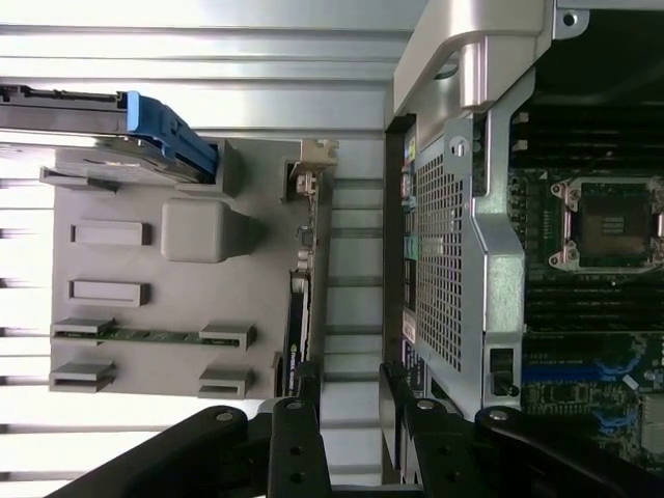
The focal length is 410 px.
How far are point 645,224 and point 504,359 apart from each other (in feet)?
0.78

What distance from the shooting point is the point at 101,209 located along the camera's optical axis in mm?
314

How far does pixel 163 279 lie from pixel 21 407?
6.38 inches

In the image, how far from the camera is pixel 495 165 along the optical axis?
0.589ft

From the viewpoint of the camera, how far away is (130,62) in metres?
0.32

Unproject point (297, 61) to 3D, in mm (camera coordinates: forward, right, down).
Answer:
(326, -27, -154)

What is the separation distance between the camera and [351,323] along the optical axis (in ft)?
1.10

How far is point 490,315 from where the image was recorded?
6.54 inches

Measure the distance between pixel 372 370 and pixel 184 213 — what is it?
0.706ft

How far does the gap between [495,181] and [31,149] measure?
21.0 centimetres

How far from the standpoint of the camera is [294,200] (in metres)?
0.31

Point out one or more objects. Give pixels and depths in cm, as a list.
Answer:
- pale bracket (311,167): 22.6 cm

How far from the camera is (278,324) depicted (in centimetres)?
32.7

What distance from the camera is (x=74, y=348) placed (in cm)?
31.8

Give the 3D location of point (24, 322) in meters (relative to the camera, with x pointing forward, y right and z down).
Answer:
(0.328, -0.249, 0.055)

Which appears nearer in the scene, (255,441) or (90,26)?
(255,441)
